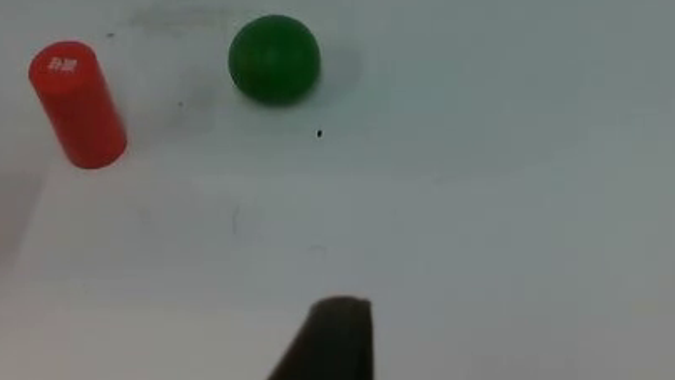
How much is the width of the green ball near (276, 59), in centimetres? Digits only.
4.4
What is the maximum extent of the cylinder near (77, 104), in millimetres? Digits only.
63
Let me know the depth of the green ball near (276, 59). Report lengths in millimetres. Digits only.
473
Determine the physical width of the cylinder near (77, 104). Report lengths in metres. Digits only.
0.028
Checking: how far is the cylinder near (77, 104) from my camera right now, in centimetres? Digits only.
43.8
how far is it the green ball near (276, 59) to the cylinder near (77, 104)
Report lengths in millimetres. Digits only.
90
